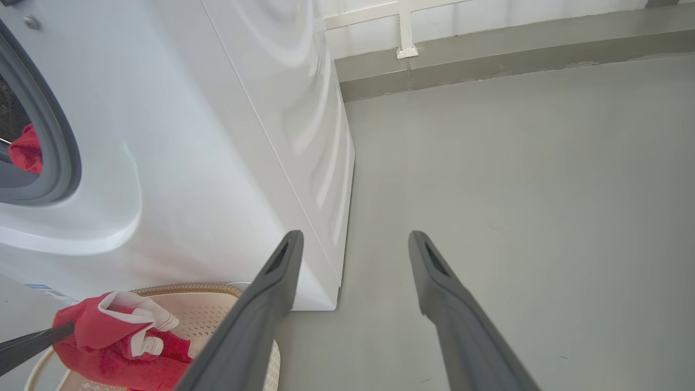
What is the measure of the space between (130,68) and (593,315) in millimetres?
603

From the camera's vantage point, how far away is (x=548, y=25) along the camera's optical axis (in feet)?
3.089

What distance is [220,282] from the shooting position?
0.390 m

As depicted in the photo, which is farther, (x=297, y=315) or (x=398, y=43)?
(x=398, y=43)

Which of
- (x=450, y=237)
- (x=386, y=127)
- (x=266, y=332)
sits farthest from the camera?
(x=386, y=127)

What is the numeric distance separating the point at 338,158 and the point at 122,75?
15.88 inches

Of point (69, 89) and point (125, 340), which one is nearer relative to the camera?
point (69, 89)

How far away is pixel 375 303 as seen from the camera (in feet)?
1.546

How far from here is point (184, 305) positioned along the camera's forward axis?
419mm

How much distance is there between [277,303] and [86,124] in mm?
270

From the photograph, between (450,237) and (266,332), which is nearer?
(266,332)

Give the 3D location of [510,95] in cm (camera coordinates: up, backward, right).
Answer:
(37.9, -81.2, 50.9)

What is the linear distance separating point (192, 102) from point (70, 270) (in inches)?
17.14

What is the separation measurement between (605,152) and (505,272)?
0.417m

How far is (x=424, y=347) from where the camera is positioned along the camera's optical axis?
1.337 ft

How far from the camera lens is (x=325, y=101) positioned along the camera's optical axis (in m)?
0.483

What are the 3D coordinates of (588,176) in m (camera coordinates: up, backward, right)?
(0.087, -0.549, 0.514)

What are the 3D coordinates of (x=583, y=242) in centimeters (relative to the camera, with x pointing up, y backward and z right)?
(-4.4, -45.9, 42.0)

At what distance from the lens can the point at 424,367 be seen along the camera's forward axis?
0.390m

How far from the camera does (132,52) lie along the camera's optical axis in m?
0.156

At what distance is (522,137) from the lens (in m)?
0.674

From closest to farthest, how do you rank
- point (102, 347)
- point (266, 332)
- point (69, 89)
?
point (266, 332) → point (69, 89) → point (102, 347)

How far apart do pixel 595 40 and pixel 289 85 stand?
1051 millimetres
